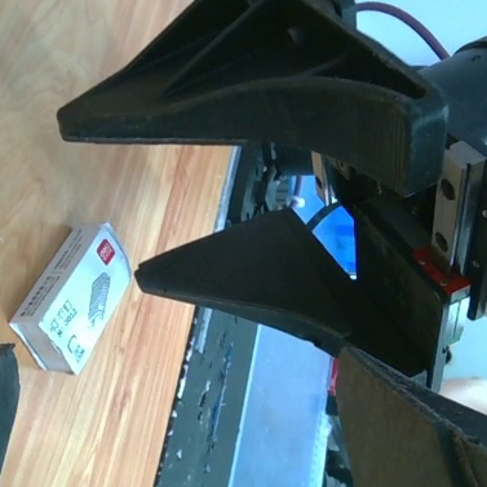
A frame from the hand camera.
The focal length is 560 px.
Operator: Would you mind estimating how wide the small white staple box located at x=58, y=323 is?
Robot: 33 mm
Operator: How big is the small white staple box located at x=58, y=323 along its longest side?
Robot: 58 mm
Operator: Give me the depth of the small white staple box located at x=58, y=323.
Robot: 202 mm
